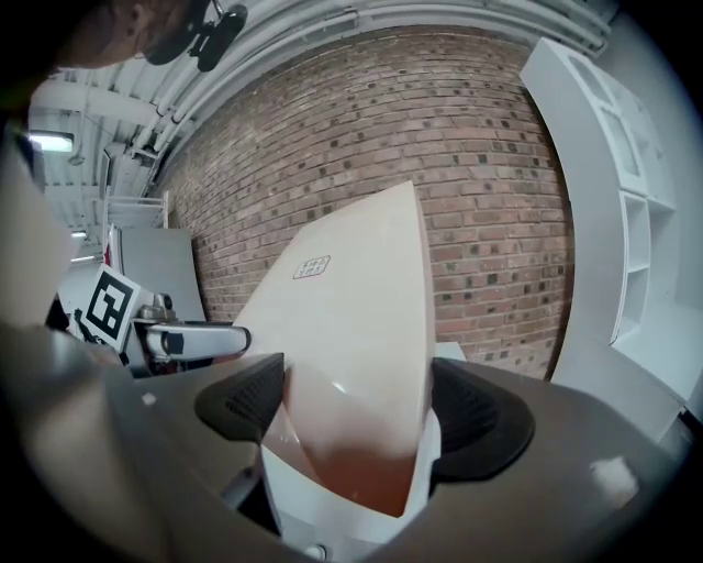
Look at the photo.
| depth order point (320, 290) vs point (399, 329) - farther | Point (320, 290) |
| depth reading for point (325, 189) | 65 cm |
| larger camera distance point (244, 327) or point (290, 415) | Point (244, 327) |
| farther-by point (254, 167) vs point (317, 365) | 64 cm |
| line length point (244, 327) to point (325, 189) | 66 cm |
